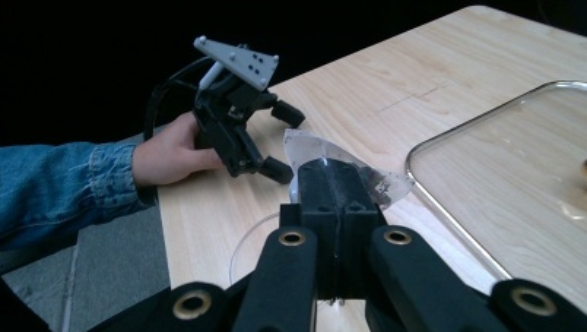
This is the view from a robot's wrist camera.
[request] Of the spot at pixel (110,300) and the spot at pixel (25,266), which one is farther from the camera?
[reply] My answer is the spot at pixel (25,266).
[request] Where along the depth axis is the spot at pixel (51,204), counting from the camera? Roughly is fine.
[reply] 33 cm or so.
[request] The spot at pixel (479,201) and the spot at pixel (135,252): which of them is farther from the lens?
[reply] The more distant is the spot at pixel (135,252).
